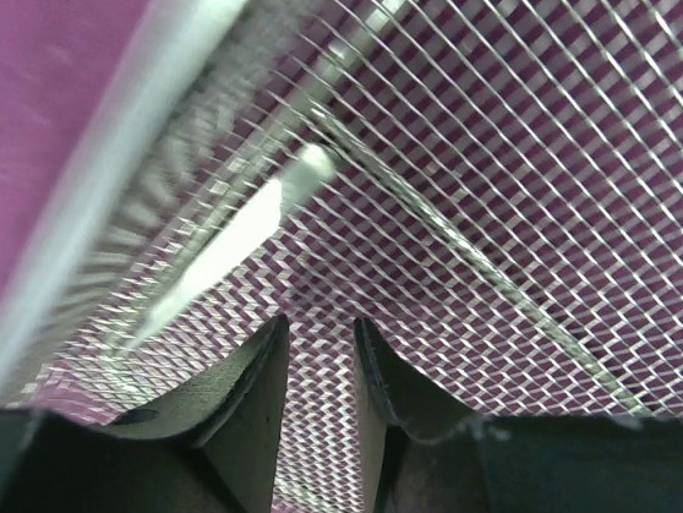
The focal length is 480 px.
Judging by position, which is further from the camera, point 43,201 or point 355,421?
point 355,421

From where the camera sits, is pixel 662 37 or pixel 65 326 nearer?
pixel 662 37

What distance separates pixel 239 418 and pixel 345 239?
0.074 meters

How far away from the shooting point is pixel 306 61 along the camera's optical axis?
0.114 metres

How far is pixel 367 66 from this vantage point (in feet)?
0.366

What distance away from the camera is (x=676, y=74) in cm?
10.1

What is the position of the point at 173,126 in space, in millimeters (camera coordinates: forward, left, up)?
(130, 45, 35)

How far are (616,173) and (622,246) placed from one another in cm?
2.2

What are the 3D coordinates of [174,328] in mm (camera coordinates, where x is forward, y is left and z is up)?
(178, 62, -27)

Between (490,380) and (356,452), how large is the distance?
73 mm

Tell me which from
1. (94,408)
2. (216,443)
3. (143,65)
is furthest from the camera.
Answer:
(94,408)

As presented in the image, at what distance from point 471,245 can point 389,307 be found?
0.034 metres

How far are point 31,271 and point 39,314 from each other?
0.93 inches

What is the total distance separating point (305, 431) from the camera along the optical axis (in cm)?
20.2

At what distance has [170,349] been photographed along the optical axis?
7.34 inches

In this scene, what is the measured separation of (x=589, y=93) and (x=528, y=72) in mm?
14

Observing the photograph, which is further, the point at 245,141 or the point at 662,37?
the point at 245,141

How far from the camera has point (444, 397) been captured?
85 mm

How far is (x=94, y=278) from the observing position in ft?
0.561

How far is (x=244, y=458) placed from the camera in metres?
0.080

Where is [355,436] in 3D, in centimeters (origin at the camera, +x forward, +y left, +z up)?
(19.8, -0.6, -7.5)

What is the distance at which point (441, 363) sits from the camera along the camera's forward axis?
0.164m

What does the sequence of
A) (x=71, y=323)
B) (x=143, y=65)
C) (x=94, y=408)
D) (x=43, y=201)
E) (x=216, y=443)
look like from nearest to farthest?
(x=216, y=443) → (x=143, y=65) → (x=43, y=201) → (x=71, y=323) → (x=94, y=408)
